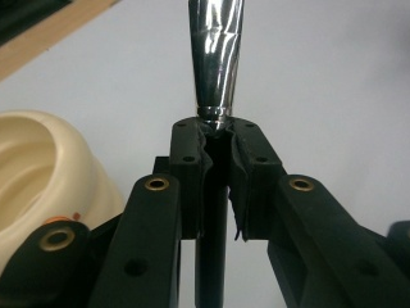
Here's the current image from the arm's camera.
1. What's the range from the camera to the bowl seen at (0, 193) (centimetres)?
approximately 20.3 cm
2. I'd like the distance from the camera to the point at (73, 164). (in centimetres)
approximately 14.8 cm
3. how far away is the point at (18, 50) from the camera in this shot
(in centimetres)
approximately 38.7 cm
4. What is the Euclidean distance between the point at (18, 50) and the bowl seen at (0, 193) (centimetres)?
approximately 28.0 cm
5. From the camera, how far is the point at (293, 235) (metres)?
approximately 0.066 m
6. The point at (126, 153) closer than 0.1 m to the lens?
nope
